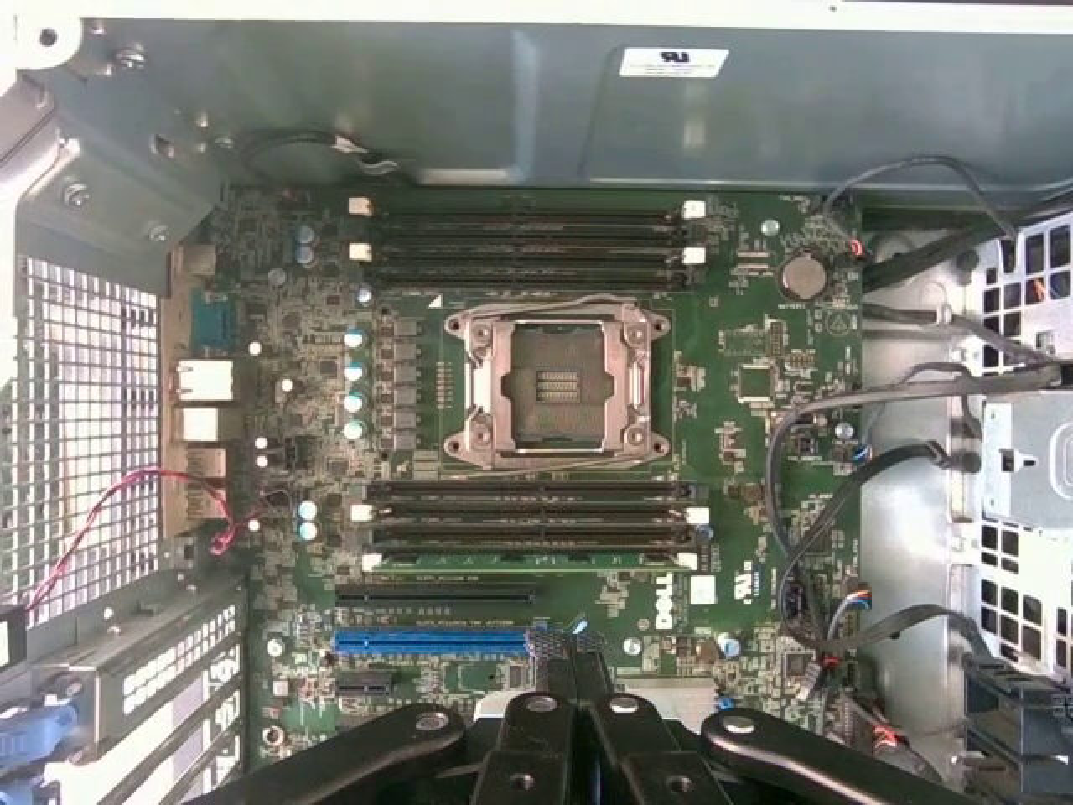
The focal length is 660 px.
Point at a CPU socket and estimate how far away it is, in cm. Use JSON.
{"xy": [557, 369], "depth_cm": 30.8}
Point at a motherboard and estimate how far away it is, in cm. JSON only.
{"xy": [482, 411], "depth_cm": 30.5}
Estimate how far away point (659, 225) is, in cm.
30.7
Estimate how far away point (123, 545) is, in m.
0.245
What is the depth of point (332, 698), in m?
0.309
